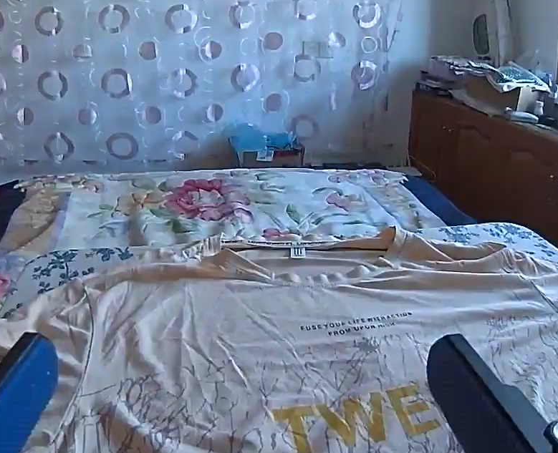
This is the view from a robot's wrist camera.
The estimated depth of point (445, 295) from the camera is 42 cm.
The picture puts point (6, 420) at a depth of 7 cm.
Seen from the camera, point (364, 418) lies at a depth of 28 cm.
In camera coordinates, point (218, 428) has a depth of 27 cm.
